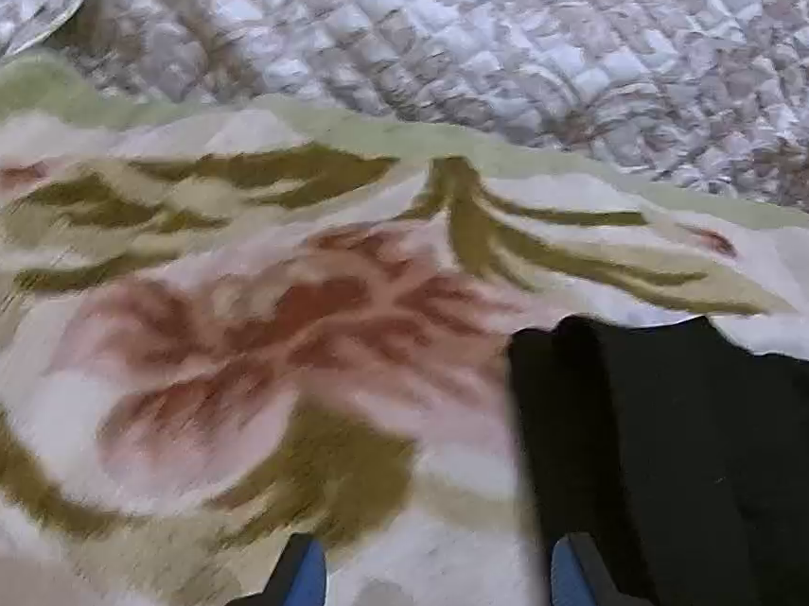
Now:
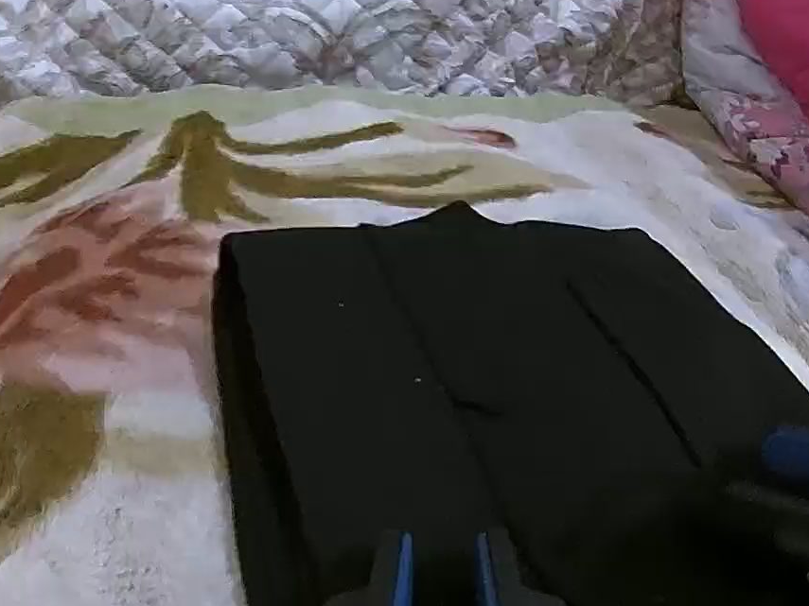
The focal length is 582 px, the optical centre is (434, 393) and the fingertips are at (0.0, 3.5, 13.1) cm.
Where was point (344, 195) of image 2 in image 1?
[599, 280]
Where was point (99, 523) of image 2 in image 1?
[415, 560]
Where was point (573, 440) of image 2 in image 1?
[808, 558]
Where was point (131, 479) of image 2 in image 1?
[443, 525]
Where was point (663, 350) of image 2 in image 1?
out of view
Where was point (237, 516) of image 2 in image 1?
[543, 573]
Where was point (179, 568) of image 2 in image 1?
out of view
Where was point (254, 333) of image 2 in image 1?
[618, 425]
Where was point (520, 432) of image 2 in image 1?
[774, 546]
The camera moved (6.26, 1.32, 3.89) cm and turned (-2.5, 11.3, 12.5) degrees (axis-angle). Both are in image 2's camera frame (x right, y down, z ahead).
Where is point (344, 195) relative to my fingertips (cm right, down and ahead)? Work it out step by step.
Match in image 1: (599, 280)
Lens distortion: too large to triangulate
Estimated depth ≈ 30.0 cm
Right of the camera ≈ -4.9 cm
Down from the camera ≈ -10.8 cm
Offset = (right, down, depth) - fingertips = (-4.9, -10.8, 30.0) - (0.0, 3.5, 13.1) = (-4.9, -14.3, 16.9) cm
Between the fingers? no
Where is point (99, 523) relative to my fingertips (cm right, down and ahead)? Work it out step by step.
Match in image 1: (415, 560)
Lens distortion: too large to triangulate
Estimated depth ≈ 13.9 cm
Right of the camera ≈ -9.3 cm
Down from the camera ≈ 3.6 cm
Offset = (right, down, depth) - fingertips = (-9.3, 3.6, 13.9) - (0.0, 3.5, 13.1) = (-9.3, 0.1, 0.8) cm
Between the fingers? no
